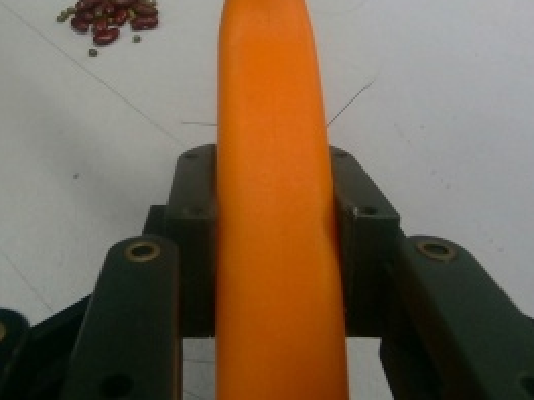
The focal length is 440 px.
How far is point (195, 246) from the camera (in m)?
0.078
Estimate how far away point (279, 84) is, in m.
0.100
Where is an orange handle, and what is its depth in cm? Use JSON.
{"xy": [281, 331], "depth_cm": 7.3}
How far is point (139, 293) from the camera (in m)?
0.061
